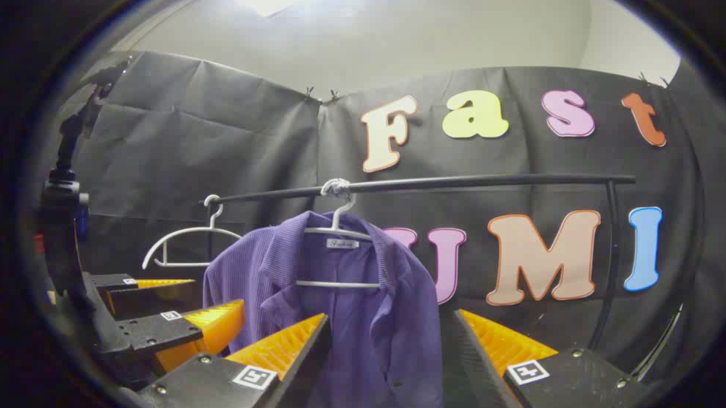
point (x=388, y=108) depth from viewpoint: 92.9cm
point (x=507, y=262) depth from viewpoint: 55.8cm
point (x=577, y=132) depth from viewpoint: 49.2cm
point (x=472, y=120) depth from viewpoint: 71.7cm
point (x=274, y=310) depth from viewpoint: 28.4cm
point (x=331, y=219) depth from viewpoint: 38.7cm
